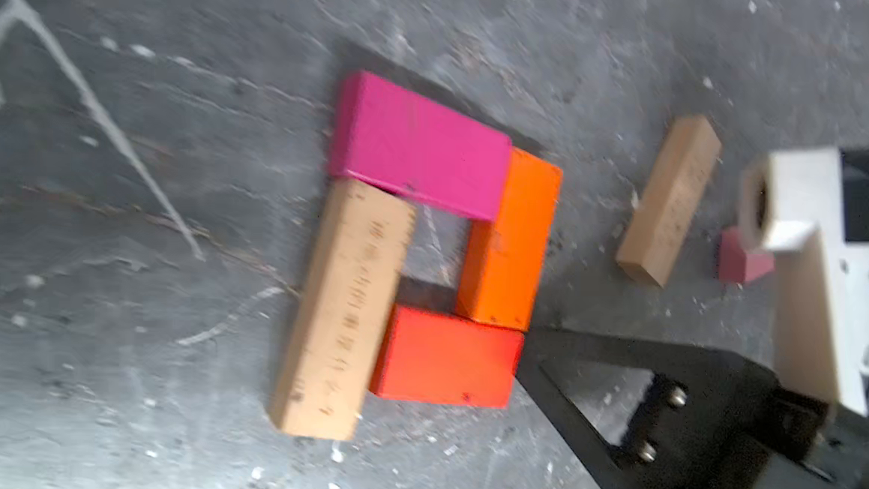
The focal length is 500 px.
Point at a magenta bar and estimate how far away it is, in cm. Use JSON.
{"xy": [418, 148], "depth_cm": 15.8}
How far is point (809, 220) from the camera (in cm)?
16.7
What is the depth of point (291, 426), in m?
0.153
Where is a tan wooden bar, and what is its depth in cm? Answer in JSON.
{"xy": [344, 313], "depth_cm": 15.5}
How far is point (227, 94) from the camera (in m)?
0.139
